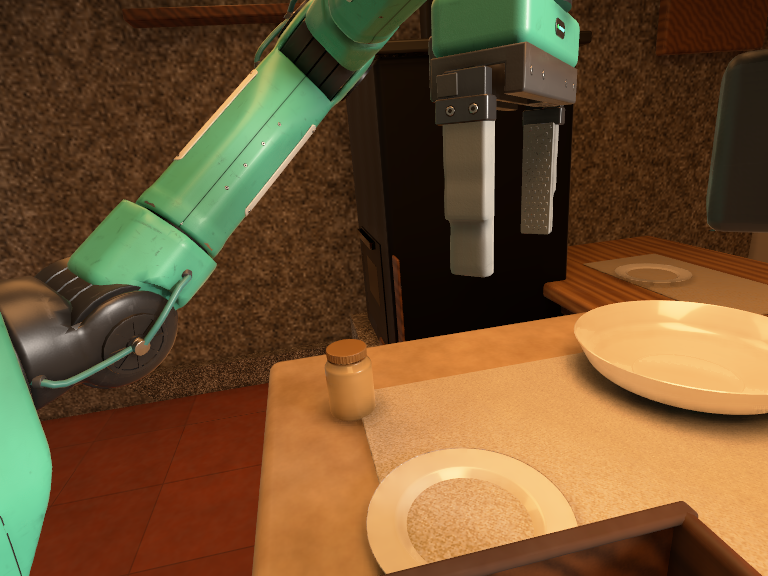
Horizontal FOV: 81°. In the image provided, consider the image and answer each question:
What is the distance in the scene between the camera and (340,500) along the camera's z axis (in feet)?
2.078

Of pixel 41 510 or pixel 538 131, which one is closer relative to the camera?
pixel 538 131

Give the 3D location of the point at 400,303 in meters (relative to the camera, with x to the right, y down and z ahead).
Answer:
(0.059, 0.055, 1.601)

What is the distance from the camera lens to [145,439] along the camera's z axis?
2295 mm

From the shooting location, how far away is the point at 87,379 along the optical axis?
401 mm

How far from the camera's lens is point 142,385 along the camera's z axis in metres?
2.606

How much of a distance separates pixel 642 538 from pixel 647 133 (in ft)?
10.240

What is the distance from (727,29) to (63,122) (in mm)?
3715

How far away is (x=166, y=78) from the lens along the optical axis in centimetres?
226.6

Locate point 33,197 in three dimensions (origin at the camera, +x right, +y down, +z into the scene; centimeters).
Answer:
(-179.7, -46.4, 229.8)

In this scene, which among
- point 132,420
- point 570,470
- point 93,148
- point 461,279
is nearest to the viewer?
point 570,470

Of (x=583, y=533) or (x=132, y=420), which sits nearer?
(x=583, y=533)

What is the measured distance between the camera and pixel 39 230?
234.6 cm

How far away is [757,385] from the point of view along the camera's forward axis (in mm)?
793

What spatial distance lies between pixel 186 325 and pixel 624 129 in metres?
2.957

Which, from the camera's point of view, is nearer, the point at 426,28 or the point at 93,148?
the point at 426,28

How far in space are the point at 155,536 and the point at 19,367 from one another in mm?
1717

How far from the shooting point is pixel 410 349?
1076 millimetres

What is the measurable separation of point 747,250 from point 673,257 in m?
1.952

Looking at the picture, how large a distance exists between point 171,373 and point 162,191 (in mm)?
2472

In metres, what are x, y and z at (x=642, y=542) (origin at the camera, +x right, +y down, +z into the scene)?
(0.231, 0.228, 0.401)

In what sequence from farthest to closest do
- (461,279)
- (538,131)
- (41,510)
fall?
(461,279), (41,510), (538,131)

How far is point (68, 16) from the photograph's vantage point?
2116 mm
